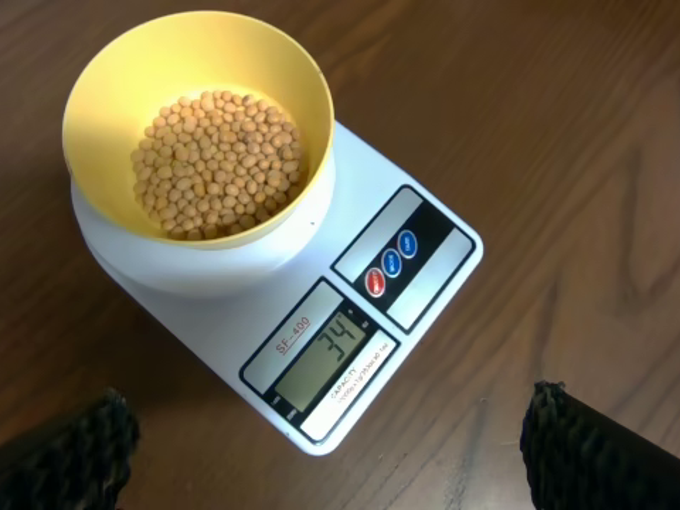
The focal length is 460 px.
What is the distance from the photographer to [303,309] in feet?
0.795

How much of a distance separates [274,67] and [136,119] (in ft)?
0.251

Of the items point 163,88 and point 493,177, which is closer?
point 163,88

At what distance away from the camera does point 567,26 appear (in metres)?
0.339

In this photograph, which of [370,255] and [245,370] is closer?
[245,370]

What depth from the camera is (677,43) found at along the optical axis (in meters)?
0.339

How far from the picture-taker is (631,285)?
0.915 feet

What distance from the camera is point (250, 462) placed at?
23.8 centimetres

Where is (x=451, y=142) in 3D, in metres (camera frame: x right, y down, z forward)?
(0.073, -0.074, 0.303)

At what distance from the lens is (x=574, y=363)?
0.862ft

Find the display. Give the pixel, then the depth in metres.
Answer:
(333, 347), 0.240 metres

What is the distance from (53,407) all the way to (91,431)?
192mm

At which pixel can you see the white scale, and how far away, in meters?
(364, 179), 0.266 meters

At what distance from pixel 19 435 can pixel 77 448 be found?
203 millimetres

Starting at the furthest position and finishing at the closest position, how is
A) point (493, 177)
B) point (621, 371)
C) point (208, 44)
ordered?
point (493, 177), point (621, 371), point (208, 44)

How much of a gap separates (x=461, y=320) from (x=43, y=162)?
0.900 feet

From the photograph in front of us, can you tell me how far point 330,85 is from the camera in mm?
312

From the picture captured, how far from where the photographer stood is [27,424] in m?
0.238

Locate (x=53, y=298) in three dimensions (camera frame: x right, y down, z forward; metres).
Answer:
(-0.164, 0.025, 0.259)
